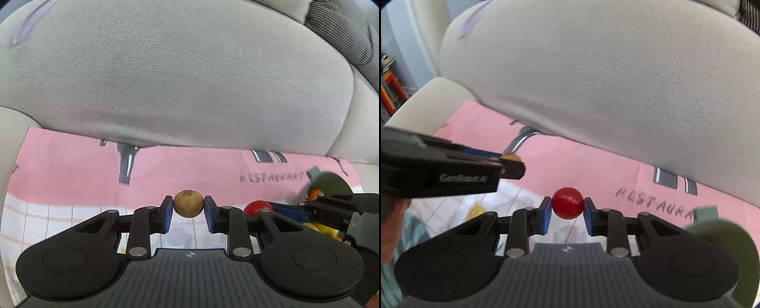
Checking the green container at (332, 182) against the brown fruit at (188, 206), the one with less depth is the brown fruit.
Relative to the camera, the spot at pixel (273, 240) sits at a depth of 65 mm.
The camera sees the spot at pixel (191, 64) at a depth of 233 mm.
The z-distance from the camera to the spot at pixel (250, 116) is 297 mm.
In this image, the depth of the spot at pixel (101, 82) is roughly 224 mm.
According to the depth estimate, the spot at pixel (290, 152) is 371 mm from the camera.
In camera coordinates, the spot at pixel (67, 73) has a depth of 201 mm.
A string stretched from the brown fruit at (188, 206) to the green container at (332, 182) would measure 300 mm.
